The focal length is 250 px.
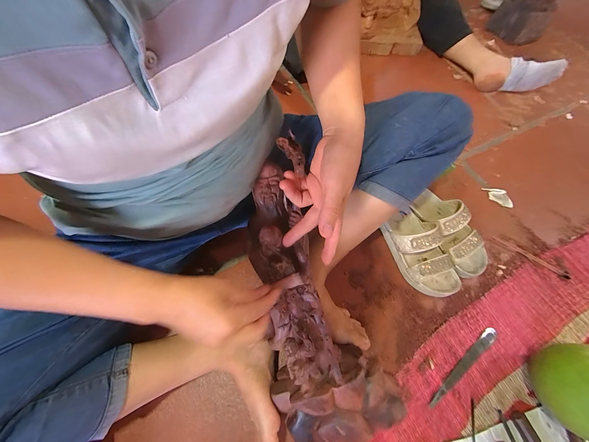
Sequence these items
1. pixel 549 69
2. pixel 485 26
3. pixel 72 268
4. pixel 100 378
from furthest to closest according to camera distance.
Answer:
pixel 485 26 → pixel 549 69 → pixel 100 378 → pixel 72 268

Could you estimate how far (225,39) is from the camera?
18.2 cm

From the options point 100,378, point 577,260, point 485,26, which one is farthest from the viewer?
point 485,26

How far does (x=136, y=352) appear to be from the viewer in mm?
334

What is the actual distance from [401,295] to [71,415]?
51.5 cm

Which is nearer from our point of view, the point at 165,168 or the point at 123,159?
the point at 123,159

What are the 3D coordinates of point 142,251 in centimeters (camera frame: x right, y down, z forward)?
(-20.3, 4.0, 33.5)

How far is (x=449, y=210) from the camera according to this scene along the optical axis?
55.4 centimetres

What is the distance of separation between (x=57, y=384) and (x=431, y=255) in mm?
620

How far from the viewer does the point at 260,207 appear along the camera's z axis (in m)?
0.37

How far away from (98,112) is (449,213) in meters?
0.61

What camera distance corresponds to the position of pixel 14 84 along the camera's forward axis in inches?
5.29

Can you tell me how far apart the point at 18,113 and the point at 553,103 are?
1.21 m

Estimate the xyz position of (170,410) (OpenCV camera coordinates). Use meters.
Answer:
(-0.206, 0.313, 0.416)

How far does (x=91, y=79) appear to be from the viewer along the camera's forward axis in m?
0.15

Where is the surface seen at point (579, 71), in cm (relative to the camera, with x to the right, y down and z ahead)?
(91.8, -48.0, 80.9)

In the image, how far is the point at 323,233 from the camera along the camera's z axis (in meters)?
0.27

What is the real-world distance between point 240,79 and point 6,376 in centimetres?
36.9

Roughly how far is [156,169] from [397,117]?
1.092 feet

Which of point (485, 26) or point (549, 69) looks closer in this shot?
point (549, 69)

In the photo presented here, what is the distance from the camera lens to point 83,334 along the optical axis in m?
0.30

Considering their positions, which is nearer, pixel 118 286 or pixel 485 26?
pixel 118 286

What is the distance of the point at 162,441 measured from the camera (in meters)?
0.40
